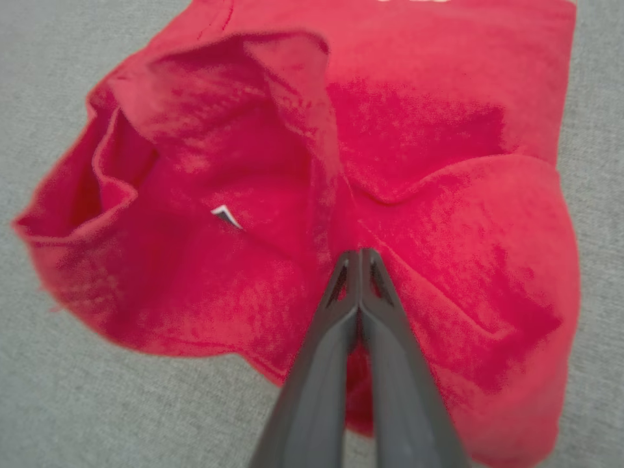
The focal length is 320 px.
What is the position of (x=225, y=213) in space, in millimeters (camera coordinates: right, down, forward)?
(-34, -8, 132)

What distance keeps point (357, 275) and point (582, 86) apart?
0.471 feet

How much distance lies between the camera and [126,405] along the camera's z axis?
0.146m

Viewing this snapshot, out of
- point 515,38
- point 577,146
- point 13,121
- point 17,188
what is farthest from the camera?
point 13,121

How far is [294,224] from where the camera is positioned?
12.4 cm

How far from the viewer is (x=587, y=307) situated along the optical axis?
105 millimetres

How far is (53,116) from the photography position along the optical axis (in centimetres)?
21.7

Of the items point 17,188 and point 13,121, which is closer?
point 17,188

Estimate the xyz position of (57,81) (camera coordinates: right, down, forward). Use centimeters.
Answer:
(-17.4, -10.5, 23.0)

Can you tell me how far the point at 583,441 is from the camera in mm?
95

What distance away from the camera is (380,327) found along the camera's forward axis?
7.1 centimetres

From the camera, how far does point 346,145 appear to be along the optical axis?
0.377ft

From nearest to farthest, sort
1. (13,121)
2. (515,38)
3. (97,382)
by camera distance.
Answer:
1. (515,38)
2. (97,382)
3. (13,121)

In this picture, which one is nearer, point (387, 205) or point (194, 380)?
point (387, 205)

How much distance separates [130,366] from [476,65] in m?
0.185

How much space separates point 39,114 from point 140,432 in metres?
0.212

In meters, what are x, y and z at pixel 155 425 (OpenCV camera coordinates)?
(-0.065, 0.080, 0.140)

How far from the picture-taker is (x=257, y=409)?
5.05 inches

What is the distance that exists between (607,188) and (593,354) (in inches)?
2.61

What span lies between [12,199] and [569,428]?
0.983 feet

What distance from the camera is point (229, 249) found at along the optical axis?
13.2 centimetres

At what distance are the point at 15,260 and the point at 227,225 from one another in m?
0.142

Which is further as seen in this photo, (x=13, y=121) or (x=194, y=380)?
(x=13, y=121)
